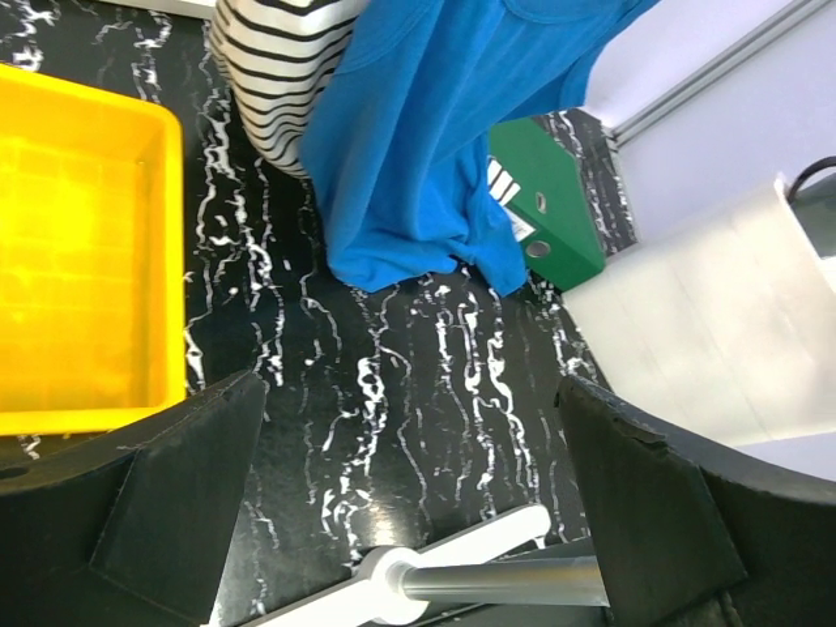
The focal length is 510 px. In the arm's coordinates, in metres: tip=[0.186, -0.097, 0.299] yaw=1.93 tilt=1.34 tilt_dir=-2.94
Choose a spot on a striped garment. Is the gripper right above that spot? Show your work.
Striped garment: pixel (277, 48)
Where the gripper would land: (195, 478)
Gap right in the picture ≈ -0.039 m, ignoring height (the point only appears right of the landing spot because of the viewpoint)
Gap up in the picture ≈ 0.205 m
Picture right, in the arm's axes = (cos(yaw), sin(yaw)) = (cos(1.93), sin(1.93)) = (-0.352, 0.936)
Picture up, in the arm's axes = (-sin(yaw), cos(yaw)) = (-0.936, -0.352)
Move = gap right × picture right + gap up × picture up = -0.039 × (-0.352, 0.936) + 0.205 × (-0.936, -0.352) = (-0.178, -0.109) m
Target = tip + move = (0.186, -0.097) + (-0.178, -0.109) = (0.008, -0.206) m
Distance to move = √((-0.178)² + (-0.109)²) = 0.209 m
Lined up (within 0.02 m)? 0.209 ≥ 0.02, so no
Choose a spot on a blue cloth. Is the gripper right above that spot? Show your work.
Blue cloth: pixel (434, 71)
Where the gripper would land: (195, 478)
Gap right in the picture ≈ 0.048 m
Gap up in the picture ≈ 0.220 m
Picture right, in the arm's axes = (cos(yaw), sin(yaw)) = (cos(1.93), sin(1.93)) = (-0.352, 0.936)
Picture up, in the arm's axes = (-sin(yaw), cos(yaw)) = (-0.936, -0.352)
Move = gap right × picture right + gap up × picture up = 0.048 × (-0.352, 0.936) + 0.220 × (-0.936, -0.352) = (-0.223, -0.033) m
Target = tip + move = (0.186, -0.097) + (-0.223, -0.033) = (-0.037, -0.130) m
Distance to move = √((-0.223)² + (-0.033)²) = 0.225 m
Lined up (within 0.02 m)? 0.225 ≥ 0.02, so no
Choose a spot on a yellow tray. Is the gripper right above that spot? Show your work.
Yellow tray: pixel (92, 157)
Where the gripper would land: (195, 478)
Gap right in the picture ≈ -0.125 m
Gap up in the picture ≈ 0.237 m
Picture right, in the arm's axes = (cos(yaw), sin(yaw)) = (cos(1.93), sin(1.93)) = (-0.352, 0.936)
Picture up, in the arm's axes = (-sin(yaw), cos(yaw)) = (-0.936, -0.352)
Move = gap right × picture right + gap up × picture up = -0.125 × (-0.352, 0.936) + 0.237 × (-0.936, -0.352) = (-0.178, -0.200) m
Target = tip + move = (0.186, -0.097) + (-0.178, -0.200) = (0.008, -0.297) m
Distance to move = √((-0.178)² + (-0.200)²) = 0.268 m
Lined up (within 0.02 m)? 0.268 ≥ 0.02, so no
